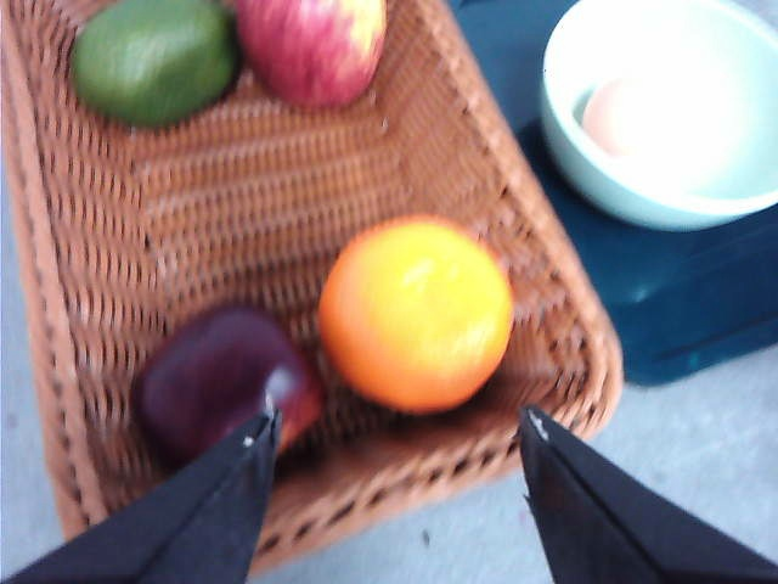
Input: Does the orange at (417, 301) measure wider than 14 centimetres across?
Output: no
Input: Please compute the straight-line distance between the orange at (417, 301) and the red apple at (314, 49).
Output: 12.9 centimetres
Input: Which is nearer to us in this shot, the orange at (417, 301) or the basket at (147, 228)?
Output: the orange
